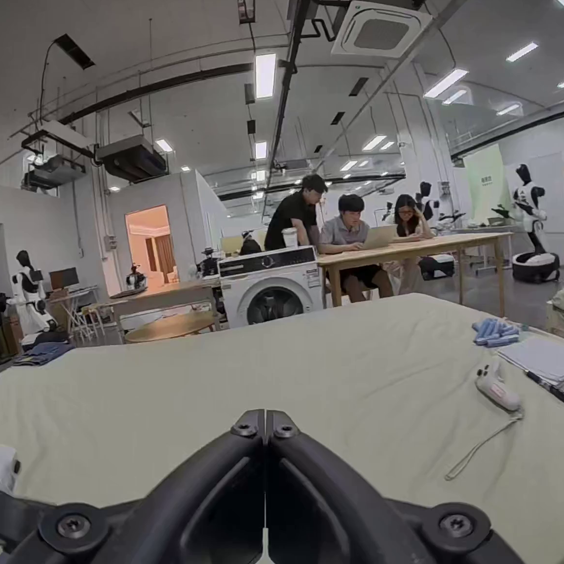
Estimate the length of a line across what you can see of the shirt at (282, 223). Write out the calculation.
True size ≈ 48.2 cm
Edge pixels: (266, 233), (312, 205)
Size in the image = sqrt((312 - 266)^2 + (233 - 205)^2) = 54 px
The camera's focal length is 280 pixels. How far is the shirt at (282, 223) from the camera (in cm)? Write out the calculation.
Distance from the camera = focal length * true size / size in the image = 280 * 48.2 / 54 = 249.9 cm
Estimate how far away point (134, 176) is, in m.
5.668
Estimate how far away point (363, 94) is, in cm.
691.3
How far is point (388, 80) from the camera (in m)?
4.512
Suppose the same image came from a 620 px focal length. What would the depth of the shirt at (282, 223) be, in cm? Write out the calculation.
Distance from the camera = focal length * true size / size in the image = 620 * 48.2 / 54 = 553.4 cm
